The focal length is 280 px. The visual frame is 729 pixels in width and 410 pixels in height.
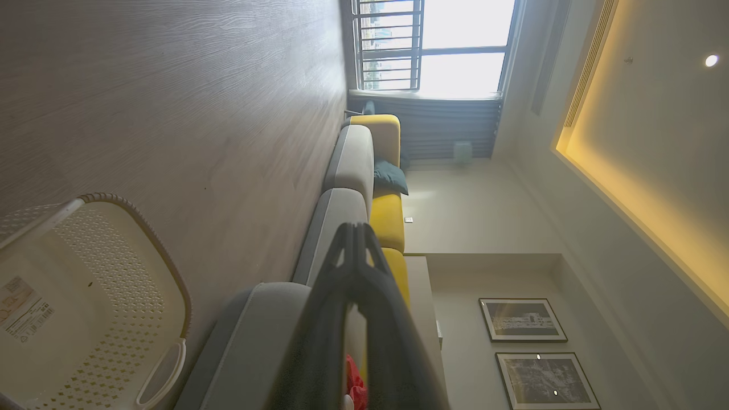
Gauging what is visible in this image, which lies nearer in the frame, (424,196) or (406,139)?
(424,196)

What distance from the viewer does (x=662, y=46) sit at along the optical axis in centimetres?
216.4

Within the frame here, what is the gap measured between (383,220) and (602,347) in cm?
203.0

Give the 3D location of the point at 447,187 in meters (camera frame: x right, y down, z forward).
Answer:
(1.094, -0.124, 3.552)

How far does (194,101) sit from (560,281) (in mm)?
3210

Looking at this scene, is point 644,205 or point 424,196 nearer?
point 644,205

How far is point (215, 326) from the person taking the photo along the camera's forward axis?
720 millimetres

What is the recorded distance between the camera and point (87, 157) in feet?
1.49

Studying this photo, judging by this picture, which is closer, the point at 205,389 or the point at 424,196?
the point at 205,389

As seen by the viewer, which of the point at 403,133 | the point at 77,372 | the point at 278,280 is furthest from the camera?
the point at 403,133

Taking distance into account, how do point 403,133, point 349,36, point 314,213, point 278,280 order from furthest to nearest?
1. point 403,133
2. point 349,36
3. point 314,213
4. point 278,280

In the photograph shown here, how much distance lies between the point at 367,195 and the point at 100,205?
1839 mm

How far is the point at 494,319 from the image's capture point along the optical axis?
2.39 m

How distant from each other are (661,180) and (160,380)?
3.29m

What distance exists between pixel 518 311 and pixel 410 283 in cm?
102.9

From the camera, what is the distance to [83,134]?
0.45 meters

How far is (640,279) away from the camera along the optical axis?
2.06 meters

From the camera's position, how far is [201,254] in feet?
2.46

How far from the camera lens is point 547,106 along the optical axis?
3316 millimetres

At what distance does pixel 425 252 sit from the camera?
266.3 centimetres

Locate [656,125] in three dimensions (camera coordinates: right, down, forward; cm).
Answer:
(249.3, -60.7, 222.1)

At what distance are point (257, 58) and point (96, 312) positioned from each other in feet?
3.26

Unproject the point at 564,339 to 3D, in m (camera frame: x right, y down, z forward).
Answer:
(1.679, 1.173, 2.233)
